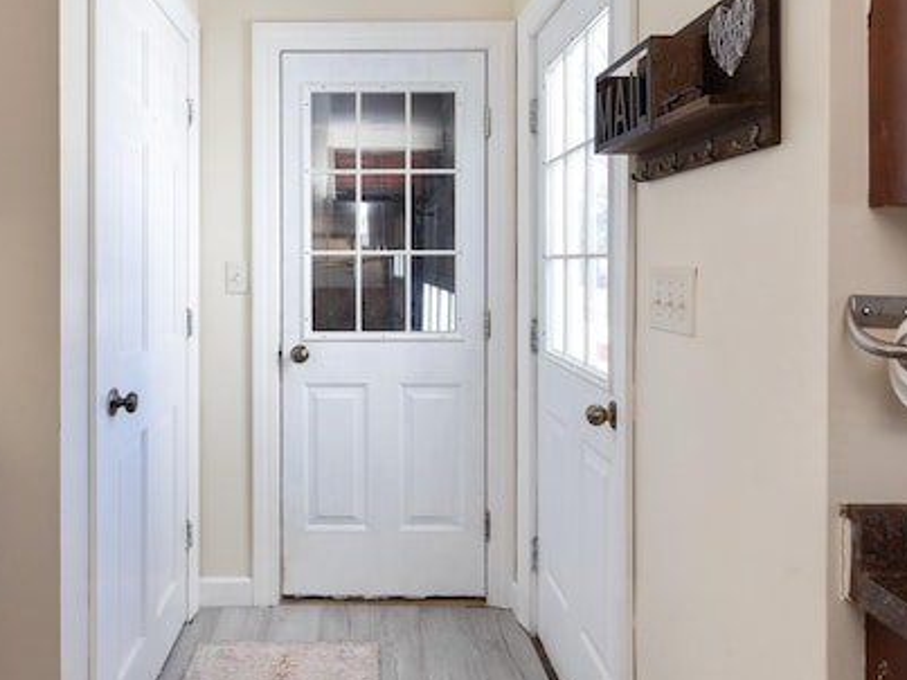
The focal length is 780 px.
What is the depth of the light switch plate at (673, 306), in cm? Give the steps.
Edge pixels: (674, 267), (674, 334)
Actual span ~ 12.4 cm
Apparent span = 334 - 267 = 67 px
Distance from the camera = focal length * actual span / apparent span = 780 * 12.4 / 67 = 144.4 cm
